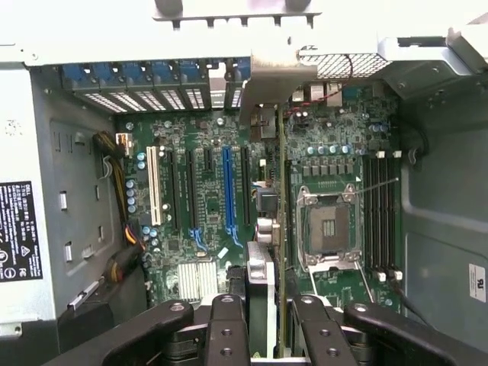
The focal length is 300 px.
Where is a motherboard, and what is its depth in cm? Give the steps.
Position in the image: (195, 168)
Endpoints: (128, 206), (399, 196)
Apparent size = sqrt((399 - 128)**2 + (206 - 196)**2) = 271 px
True size ~ 31.7 cm
Distance = focal length * true size / apparent size = 300 * 31.7 / 271 = 35.1 cm
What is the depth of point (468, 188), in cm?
26.4
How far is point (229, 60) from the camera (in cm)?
22.8
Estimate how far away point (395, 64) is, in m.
0.267
